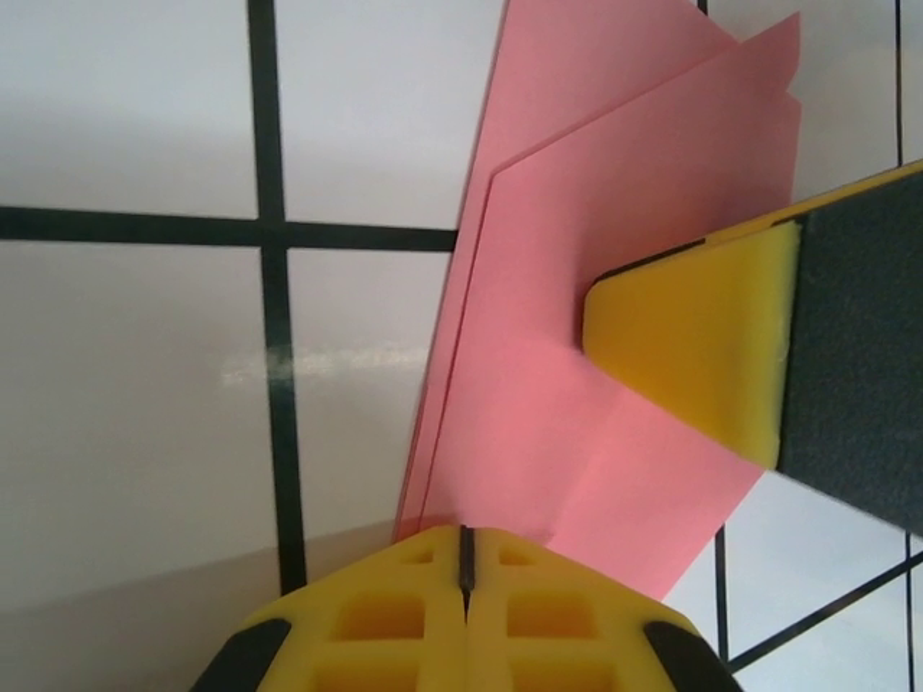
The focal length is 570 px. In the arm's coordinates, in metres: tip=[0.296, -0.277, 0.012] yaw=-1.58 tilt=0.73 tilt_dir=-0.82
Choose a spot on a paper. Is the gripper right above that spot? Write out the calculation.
Paper: at (535, 433)
Spot straight below the gripper: (454, 550)
Gap right in the picture ~ 0.017 m
Gap up in the picture ~ 0.019 m
Picture right, in the arm's axes = (cos(yaw), sin(yaw)) = (cos(-1.58), sin(-1.58)) = (-0.009, -1.000)
Picture up, in the arm's axes = (-sin(yaw), cos(yaw)) = (1.000, -0.009)
Move = gap right * picture right + gap up * picture up = 0.017 * (-0.009, -1.000) + 0.019 * (1.000, -0.009) = (0.019, -0.017) m
Goal = tip + move = (0.296, -0.277) + (0.019, -0.017) = (0.315, -0.294) m
Length of the move = sqrt(0.019**2 + (-0.017)**2) = 0.025 m
Lined up (within 0.02 m)? 0.025 >= 0.02, so no
